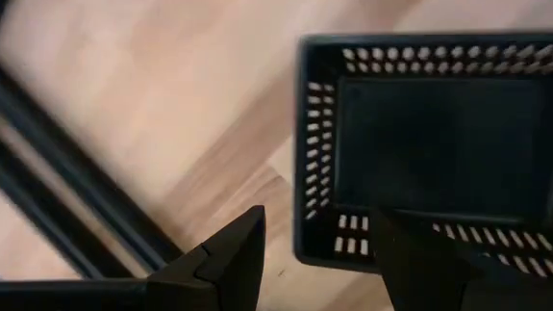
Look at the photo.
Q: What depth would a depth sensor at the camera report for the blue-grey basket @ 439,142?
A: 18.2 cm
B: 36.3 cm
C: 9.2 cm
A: A: 18.2 cm
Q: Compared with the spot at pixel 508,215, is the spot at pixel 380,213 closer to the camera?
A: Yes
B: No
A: A: Yes
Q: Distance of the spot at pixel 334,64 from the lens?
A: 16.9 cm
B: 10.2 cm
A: A: 16.9 cm
